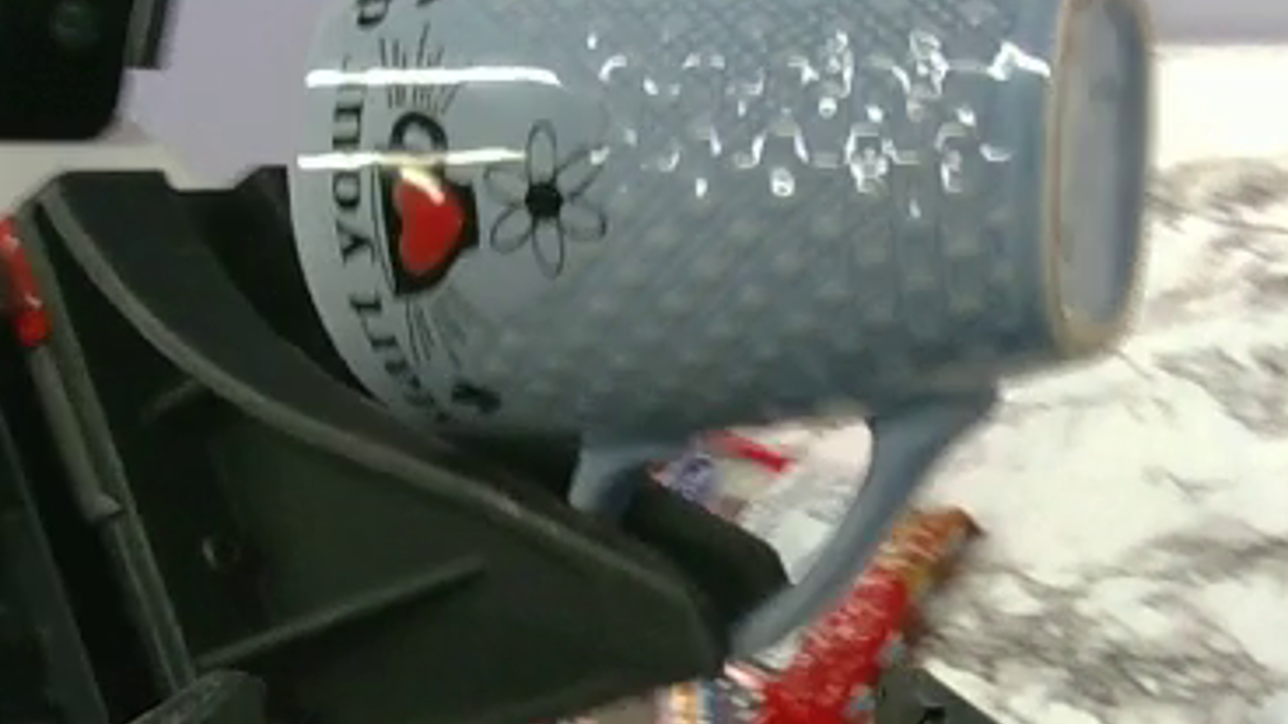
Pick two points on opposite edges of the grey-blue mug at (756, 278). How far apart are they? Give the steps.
True size ≈ 9.8 cm
Opposite edges: (299, 252), (1134, 300)
Apparent size = √((1134 − 299)² + (300 − 252)²) = 836 px
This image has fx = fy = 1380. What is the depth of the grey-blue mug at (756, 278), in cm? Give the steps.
Depth = focal length × true size / apparent size = 1380 × 9.8 / 836 = 16.2 cm
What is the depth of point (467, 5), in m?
0.16
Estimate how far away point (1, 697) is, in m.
0.26
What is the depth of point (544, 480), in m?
0.20
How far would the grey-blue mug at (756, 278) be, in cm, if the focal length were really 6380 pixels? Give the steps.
Depth = focal length × true size / apparent size = 6380 × 9.8 / 836 = 74.8 cm
